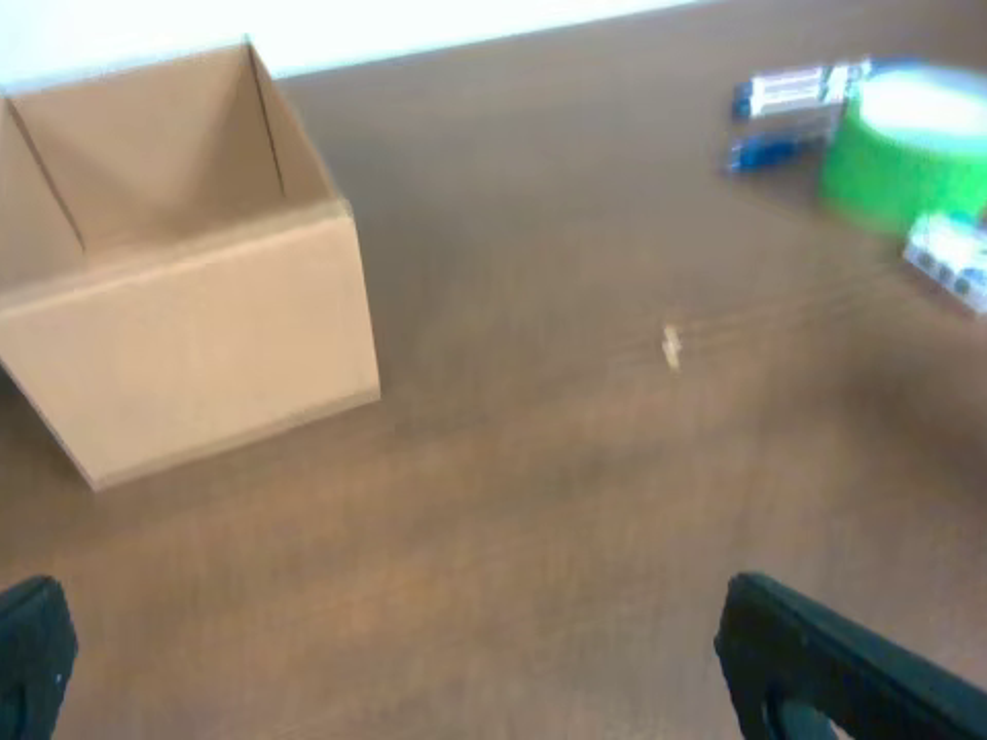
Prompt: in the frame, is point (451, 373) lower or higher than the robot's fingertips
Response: Higher

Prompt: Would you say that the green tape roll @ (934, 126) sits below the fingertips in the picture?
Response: No

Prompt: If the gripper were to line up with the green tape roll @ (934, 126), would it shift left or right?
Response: Right

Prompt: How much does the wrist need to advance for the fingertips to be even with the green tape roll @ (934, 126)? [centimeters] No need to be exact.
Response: 33 centimeters

